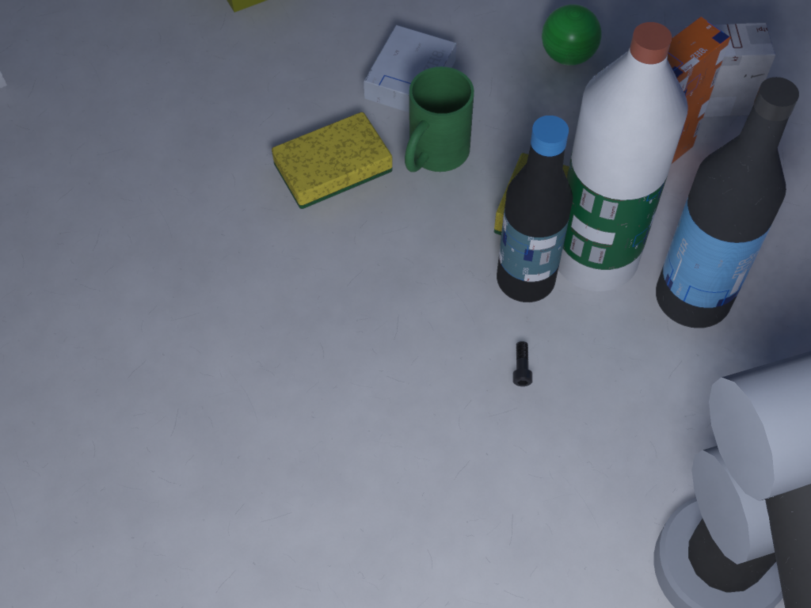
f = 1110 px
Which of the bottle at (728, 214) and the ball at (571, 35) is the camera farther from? The ball
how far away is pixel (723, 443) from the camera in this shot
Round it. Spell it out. Thirty inches
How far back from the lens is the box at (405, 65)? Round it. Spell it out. Forty-eight inches
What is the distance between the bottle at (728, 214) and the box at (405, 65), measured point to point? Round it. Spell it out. Eighteen inches
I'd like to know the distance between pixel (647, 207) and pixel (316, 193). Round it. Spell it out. Fourteen inches
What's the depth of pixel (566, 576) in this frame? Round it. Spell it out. Thirty-eight inches
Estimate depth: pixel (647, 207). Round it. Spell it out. Thirty-nine inches
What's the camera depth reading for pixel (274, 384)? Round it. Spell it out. Forty-two inches
